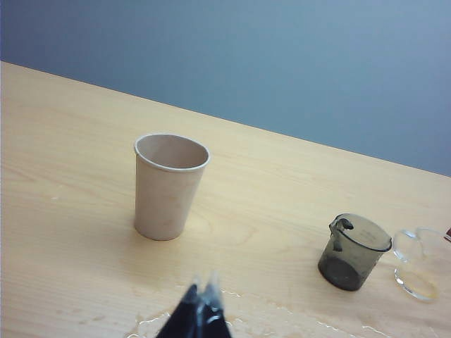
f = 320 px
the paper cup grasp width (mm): 58
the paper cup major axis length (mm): 110
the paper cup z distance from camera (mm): 348
